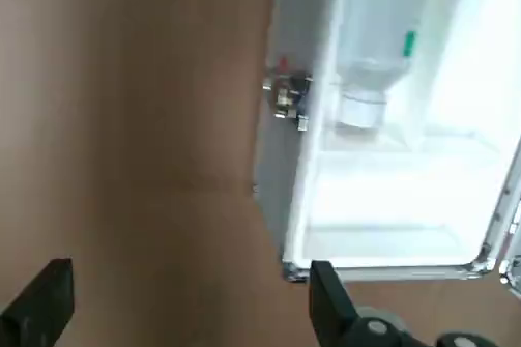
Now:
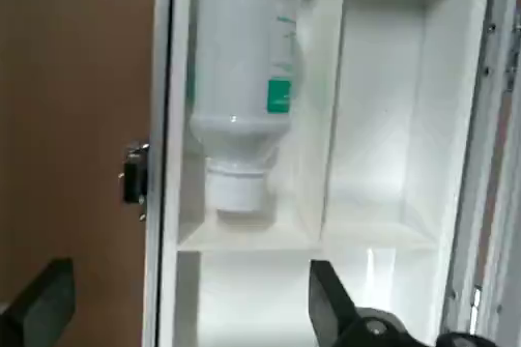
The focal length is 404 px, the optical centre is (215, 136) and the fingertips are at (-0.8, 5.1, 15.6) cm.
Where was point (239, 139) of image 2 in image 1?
[374, 76]
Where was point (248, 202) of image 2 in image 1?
[372, 122]
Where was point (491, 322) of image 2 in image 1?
out of view
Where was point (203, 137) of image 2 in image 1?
[344, 72]
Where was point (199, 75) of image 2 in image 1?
[348, 25]
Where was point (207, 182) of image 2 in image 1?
[343, 105]
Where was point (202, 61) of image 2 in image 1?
[352, 13]
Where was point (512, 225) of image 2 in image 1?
out of view
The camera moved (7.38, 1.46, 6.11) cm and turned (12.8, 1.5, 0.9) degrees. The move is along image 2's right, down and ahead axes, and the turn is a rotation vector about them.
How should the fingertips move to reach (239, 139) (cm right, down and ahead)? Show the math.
Same point in image 1: (374, 76)
Lens distortion: small
With the camera's turn undone = (374, 76) rotated by (-12.8, -1.5, -0.9) degrees = (360, 165)
Shift in x = 360 − 239 = 121 px
Pixels from centre = 360 − 215 = 145 px
Depth = (focal length × move right − pixels from centre × move ahead) / shift = (404 × 7.38 − 145 × 6.11) / 121 = (2981.52 − 885.95) / 121 = 2095.57 / 121 = 17.3 cm
Right of the camera = (x − centre x) × depth / focal length = (239 − 215) × 17.3 / 404 = 1.0 cm
Down from the camera = (y − centre y) × depth / focal length = (139 − 136) × 17.3 / 404 = 0.1 cm
From the fingertips = (right, down, depth) − fingertips = (1.0, 0.1, 17.3) − (-0.8, 5.1, 15.6) = (1.8, -5.0, 1.7) cm
Is that point where the fingertips would close? no
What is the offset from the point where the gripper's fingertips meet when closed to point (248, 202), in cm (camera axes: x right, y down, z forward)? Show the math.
Same point in image 1: (372, 122)
Lens distortion: small
With the camera's turn undone = (372, 122) rotated by (-12.8, -1.5, -0.9) degrees = (363, 210)
Shift in x = 363 − 248 = 115 px
Pixels from centre = 363 − 215 = 148 px
Depth = (focal length × move right − pixels from centre × move ahead) / shift = (404 × 7.38 − 148 × 6.11) / 115 = (2981.52 − 904.28) / 115 = 2077.24 / 115 = 18.1 cm
Right of the camera = (x − centre x) × depth / focal length = (248 − 215) × 18.1 / 404 = 1.5 cm
Down from the camera = (y − centre y) × depth / focal length = (202 − 136) × 18.1 / 404 = 3.0 cm
From the fingertips = (right, down, depth) − fingertips = (1.5, 3.0, 18.1) − (-0.8, 5.1, 15.6) = (2.3, -2.1, 2.5) cm
Is that point where the fingertips would close? no
